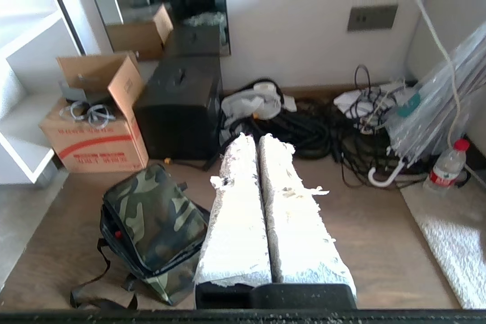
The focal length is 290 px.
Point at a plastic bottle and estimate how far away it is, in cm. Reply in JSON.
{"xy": [451, 161], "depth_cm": 80.1}
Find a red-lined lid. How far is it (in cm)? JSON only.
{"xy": [461, 145], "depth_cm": 77.8}
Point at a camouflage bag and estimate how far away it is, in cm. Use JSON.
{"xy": [153, 222], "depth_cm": 71.9}
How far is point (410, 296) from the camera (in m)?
0.71
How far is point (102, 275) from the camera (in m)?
0.80
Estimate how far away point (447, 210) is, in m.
0.87
